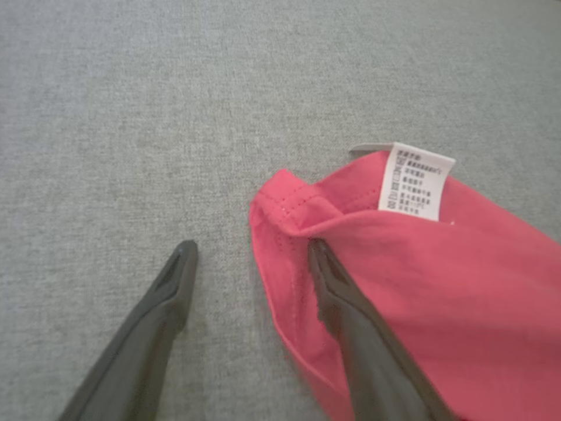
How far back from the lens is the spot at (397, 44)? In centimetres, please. 18.0
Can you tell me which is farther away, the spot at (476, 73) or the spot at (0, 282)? spot at (476, 73)
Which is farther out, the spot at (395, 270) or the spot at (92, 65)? spot at (92, 65)
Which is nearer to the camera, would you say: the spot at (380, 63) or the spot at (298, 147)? spot at (298, 147)
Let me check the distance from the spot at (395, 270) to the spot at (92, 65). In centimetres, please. 15.7
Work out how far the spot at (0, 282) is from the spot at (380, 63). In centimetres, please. 20.0
